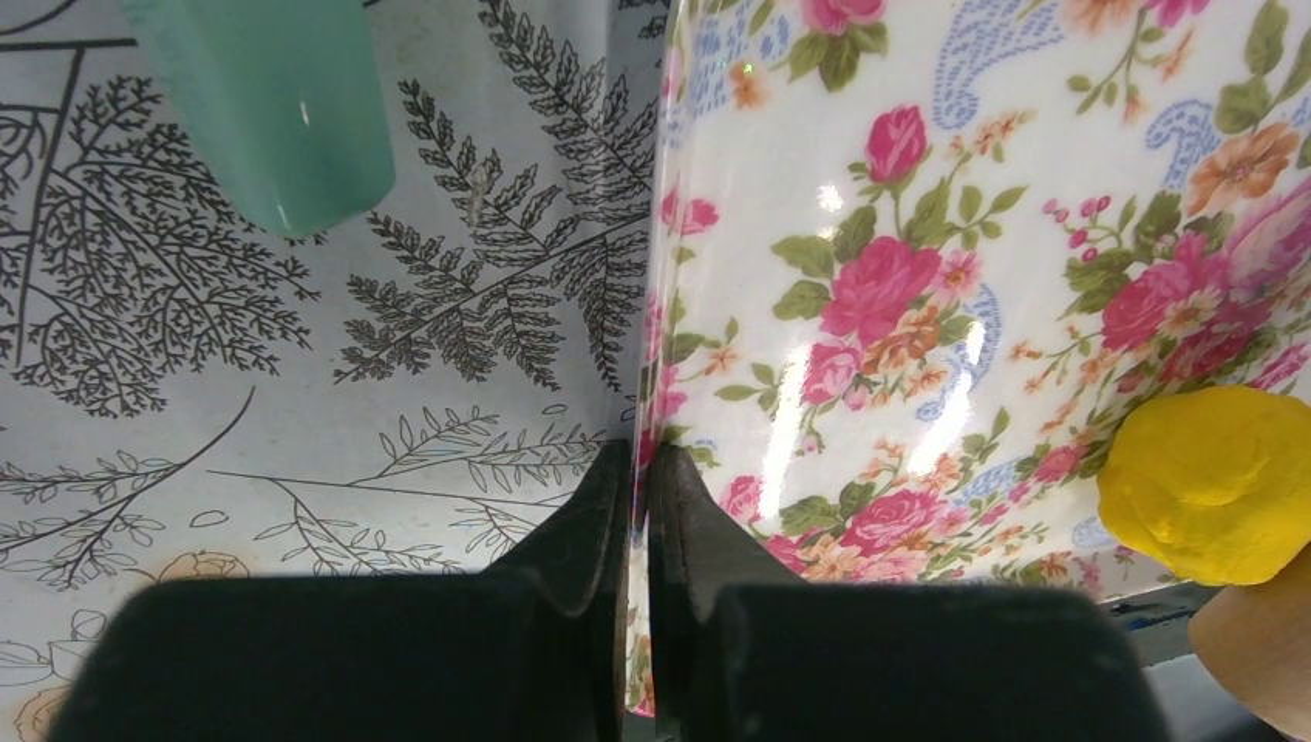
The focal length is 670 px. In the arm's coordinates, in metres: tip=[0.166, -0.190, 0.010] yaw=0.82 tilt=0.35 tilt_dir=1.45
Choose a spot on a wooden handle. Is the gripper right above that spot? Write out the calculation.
Wooden handle: pixel (1249, 629)
Spot straight below the gripper: (646, 455)
Gap right in the image ≈ 0.154 m
Gap up in the image ≈ -0.057 m
Image right, in the arm's axes = (cos(yaw), sin(yaw)) = (cos(0.82), sin(0.82)) = (0.682, 0.731)
Image up, in the arm's axes = (-sin(yaw), cos(yaw)) = (-0.731, 0.682)
Move = gap right · image right + gap up · image up = 0.154 · (0.682, 0.731) + (-0.057) · (-0.731, 0.682) = (0.147, 0.074) m
Target = tip + move = (0.166, -0.190) + (0.147, 0.074) = (0.313, -0.116) m
Length of the move = √(0.147² + 0.074²) = 0.165 m
Lined up (within 0.02 m)? 0.165 ≥ 0.02, so no
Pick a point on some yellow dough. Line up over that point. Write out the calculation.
Yellow dough: pixel (1203, 479)
Spot straight below the gripper: (646, 455)
Gap right in the image ≈ 0.140 m
Gap up in the image ≈ -0.018 m
Image right, in the arm's axes = (cos(yaw), sin(yaw)) = (cos(0.82), sin(0.82)) = (0.682, 0.731)
Image up, in the arm's axes = (-sin(yaw), cos(yaw)) = (-0.731, 0.682)
Move = gap right · image right + gap up · image up = 0.140 · (0.682, 0.731) + (-0.018) · (-0.731, 0.682) = (0.109, 0.090) m
Target = tip + move = (0.166, -0.190) + (0.109, 0.090) = (0.275, -0.100) m
Length of the move = √(0.109² + 0.090²) = 0.141 m
Lined up before moving (within 0.02 m)? 0.141 ≥ 0.02, so no
